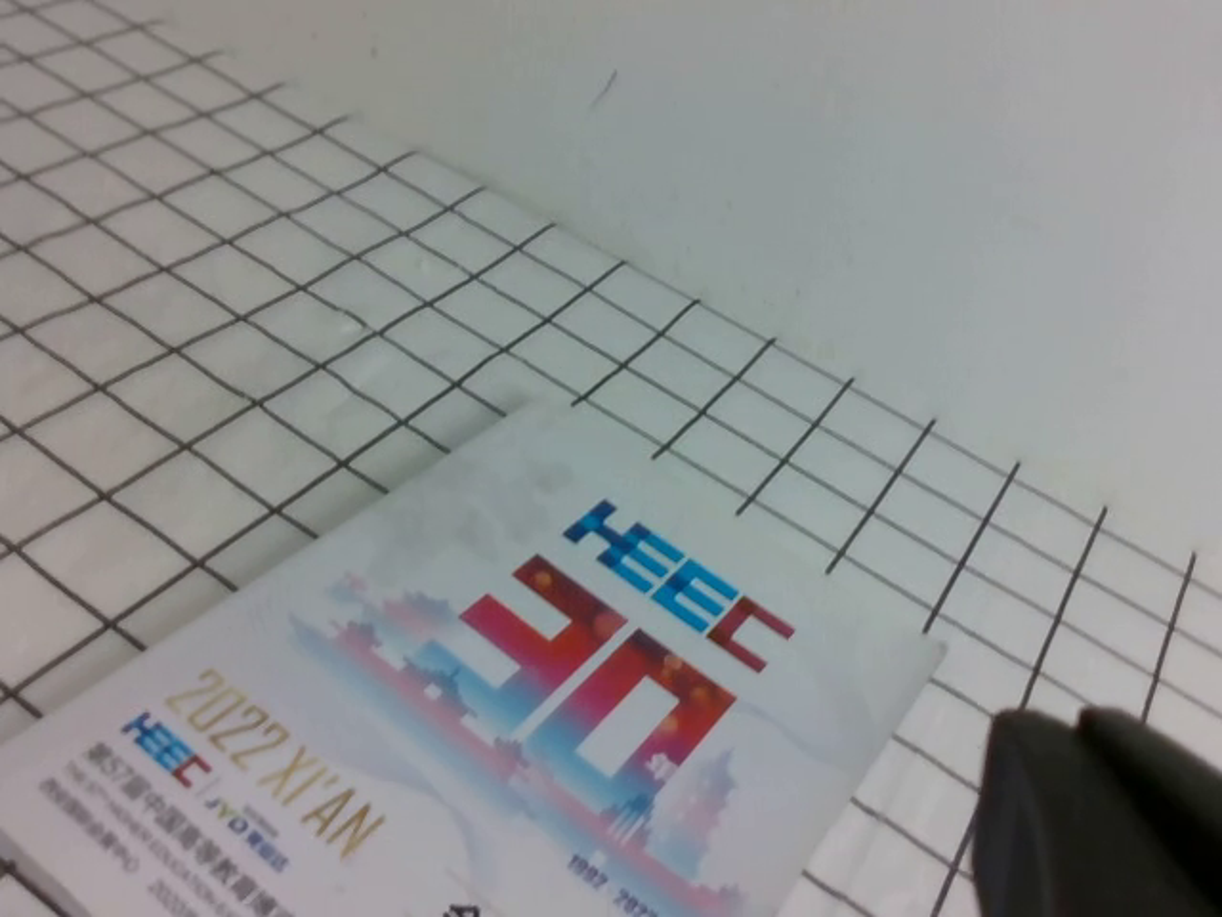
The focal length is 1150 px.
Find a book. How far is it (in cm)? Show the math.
Location: (545, 688)
Edges: (132, 661), (936, 661)
Span in pixels = 936 - 132 = 804 px
Real span ≈ 30.1 cm
Distance from the camera = focal length × real span / span in pixels = 1150 × 30.1 / 804 = 43.1 cm
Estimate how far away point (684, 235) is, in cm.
63.7
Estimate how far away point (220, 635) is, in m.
0.397
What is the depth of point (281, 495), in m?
0.469
